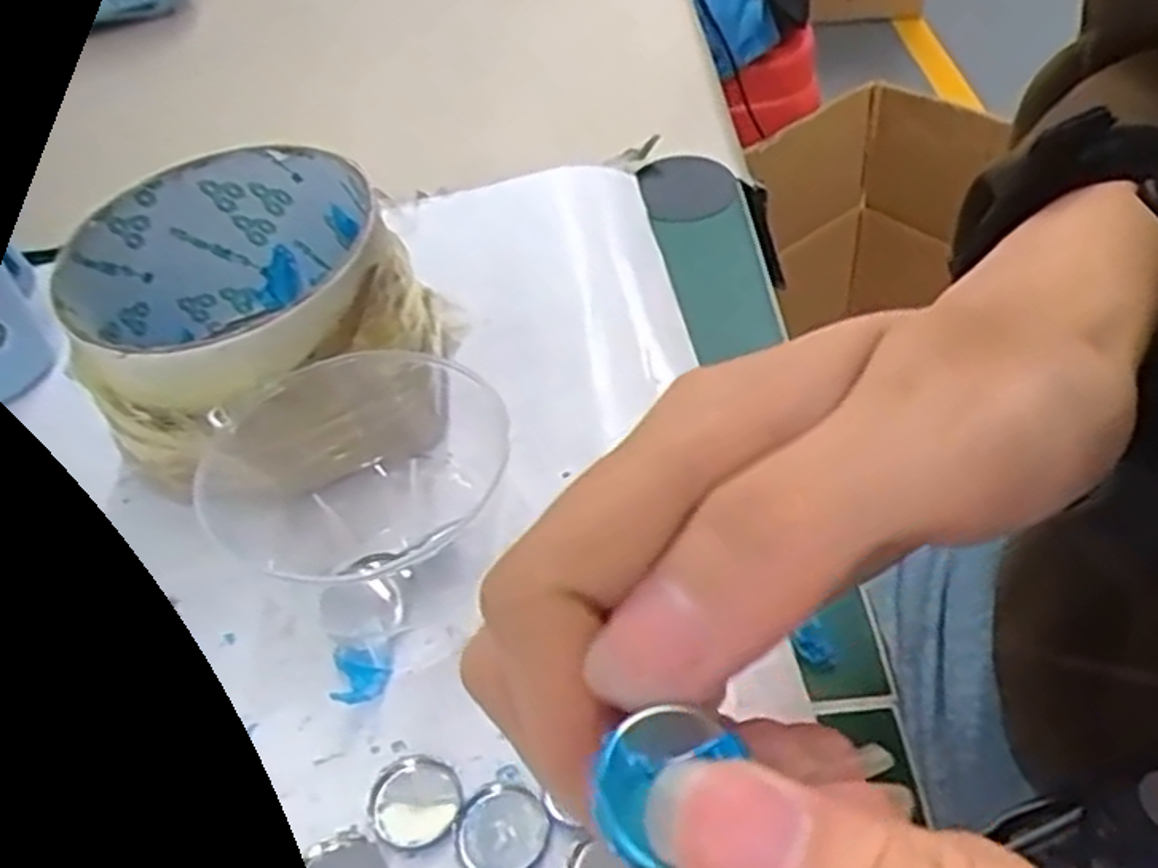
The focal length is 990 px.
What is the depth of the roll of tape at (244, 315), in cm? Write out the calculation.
Endpoints: (75, 378), (381, 211)
Real span: about 9.4 cm
Span in the image = sqrt((381 - 75)^2 + (378 - 211)^2) = 349 px
Depth = focal length * real span / span in the image = 990 * 9.4 / 349 = 26.7 cm
